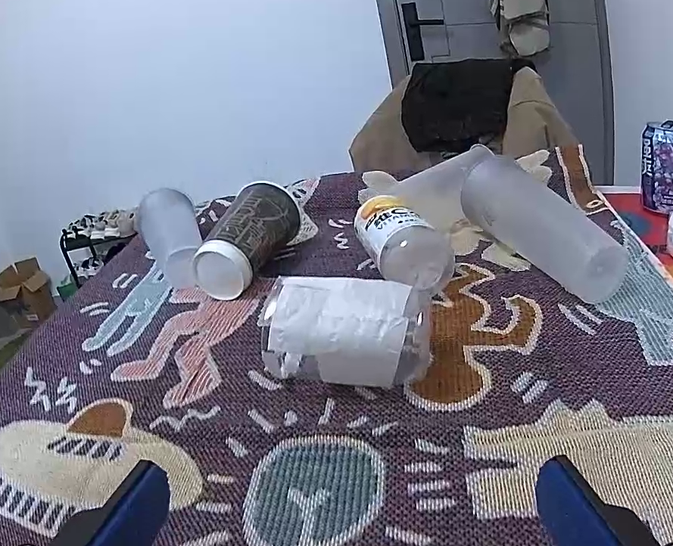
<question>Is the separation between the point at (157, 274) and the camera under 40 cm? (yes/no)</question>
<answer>no</answer>
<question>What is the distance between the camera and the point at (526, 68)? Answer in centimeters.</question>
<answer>approximately 91.8 cm</answer>
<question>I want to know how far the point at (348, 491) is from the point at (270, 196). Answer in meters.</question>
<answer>approximately 0.358 m</answer>
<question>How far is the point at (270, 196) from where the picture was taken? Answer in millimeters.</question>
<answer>approximately 517 mm</answer>
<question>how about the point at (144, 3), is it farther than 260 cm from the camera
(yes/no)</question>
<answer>no</answer>
